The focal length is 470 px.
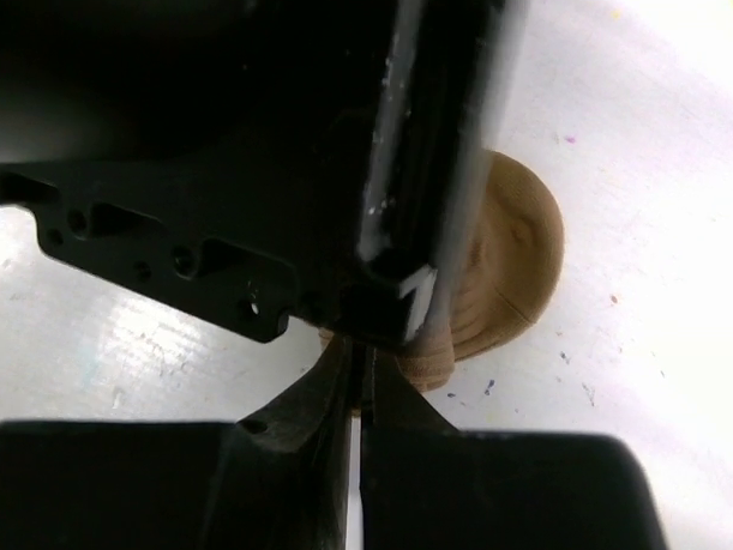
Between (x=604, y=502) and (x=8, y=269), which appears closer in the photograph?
(x=604, y=502)

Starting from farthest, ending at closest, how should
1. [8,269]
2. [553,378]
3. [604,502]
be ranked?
[553,378]
[8,269]
[604,502]

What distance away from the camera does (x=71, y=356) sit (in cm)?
16.3

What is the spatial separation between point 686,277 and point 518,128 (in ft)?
0.32

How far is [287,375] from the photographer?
0.17 meters

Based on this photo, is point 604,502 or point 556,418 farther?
point 556,418

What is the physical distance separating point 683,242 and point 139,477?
0.22 meters

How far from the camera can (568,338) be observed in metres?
0.19

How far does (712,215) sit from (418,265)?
0.19 meters

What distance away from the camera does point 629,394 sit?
0.19 m

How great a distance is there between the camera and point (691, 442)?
19.7cm

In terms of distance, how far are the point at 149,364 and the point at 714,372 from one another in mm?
228

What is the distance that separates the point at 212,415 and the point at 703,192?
0.21 metres

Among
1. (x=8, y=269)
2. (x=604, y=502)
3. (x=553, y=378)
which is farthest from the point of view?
(x=553, y=378)

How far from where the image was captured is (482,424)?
0.605 ft

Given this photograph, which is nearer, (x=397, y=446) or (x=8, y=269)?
(x=397, y=446)

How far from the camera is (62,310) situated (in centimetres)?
16.2

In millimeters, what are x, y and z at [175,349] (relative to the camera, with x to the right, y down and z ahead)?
(-67, 26, 167)

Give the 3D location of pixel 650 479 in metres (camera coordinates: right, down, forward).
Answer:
(0.122, 0.088, 0.196)

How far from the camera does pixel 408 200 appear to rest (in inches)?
2.66

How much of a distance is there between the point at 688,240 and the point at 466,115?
0.18 m

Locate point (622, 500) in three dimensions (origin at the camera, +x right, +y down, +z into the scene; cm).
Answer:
(1.7, 1.5, 3.0)

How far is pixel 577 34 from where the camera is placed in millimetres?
180
